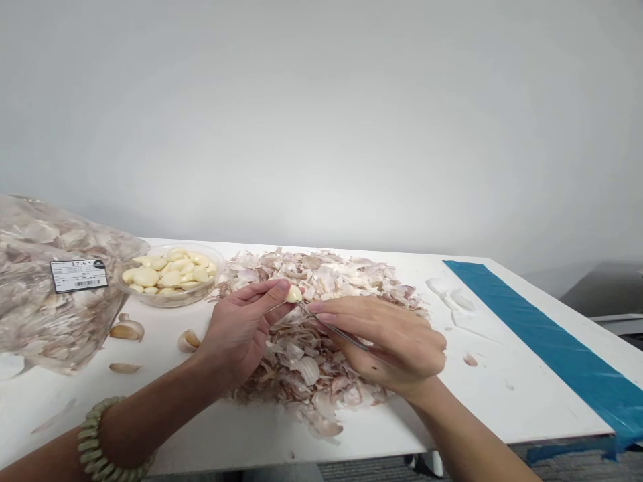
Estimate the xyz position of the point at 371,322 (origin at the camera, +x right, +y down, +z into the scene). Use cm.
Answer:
(3.1, 7.1, 14.4)

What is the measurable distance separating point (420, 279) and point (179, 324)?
0.459 meters

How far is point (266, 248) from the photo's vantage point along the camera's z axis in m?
0.458

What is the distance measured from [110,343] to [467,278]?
666 millimetres

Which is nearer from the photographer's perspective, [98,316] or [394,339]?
[394,339]

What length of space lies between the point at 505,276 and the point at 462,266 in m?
0.097

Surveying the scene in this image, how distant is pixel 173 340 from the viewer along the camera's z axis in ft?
0.788

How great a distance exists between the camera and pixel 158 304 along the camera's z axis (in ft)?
0.841

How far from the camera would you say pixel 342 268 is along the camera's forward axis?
13.14 inches

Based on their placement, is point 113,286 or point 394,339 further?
point 113,286

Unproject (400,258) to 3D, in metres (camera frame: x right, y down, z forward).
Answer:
(0.190, 0.057, 0.557)

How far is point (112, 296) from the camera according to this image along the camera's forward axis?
22.5 cm

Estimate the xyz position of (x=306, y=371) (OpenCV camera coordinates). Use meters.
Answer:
(-0.016, 0.174, 0.211)

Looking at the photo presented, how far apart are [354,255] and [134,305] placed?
1.414ft

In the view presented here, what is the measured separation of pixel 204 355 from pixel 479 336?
0.411 metres

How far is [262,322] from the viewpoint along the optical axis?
0.206 meters

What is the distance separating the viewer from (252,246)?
45.0 centimetres

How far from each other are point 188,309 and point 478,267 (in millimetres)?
666

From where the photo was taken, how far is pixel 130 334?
0.221m

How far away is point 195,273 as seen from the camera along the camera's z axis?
257 millimetres
